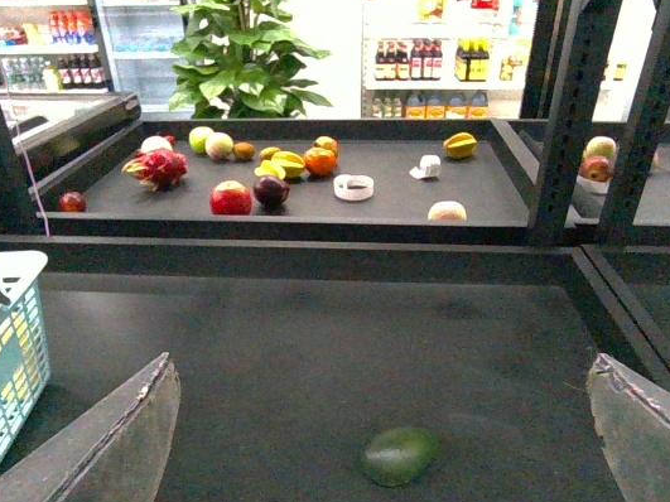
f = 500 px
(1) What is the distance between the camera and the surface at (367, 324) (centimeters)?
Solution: About 80.7 cm.
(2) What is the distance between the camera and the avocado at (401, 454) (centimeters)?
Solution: About 54.6 cm.
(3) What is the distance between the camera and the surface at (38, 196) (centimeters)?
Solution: About 101.4 cm.
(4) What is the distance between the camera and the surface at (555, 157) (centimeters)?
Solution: About 83.3 cm.
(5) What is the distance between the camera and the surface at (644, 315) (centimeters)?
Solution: About 72.2 cm.
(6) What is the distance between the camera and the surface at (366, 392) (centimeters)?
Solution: About 68.1 cm.
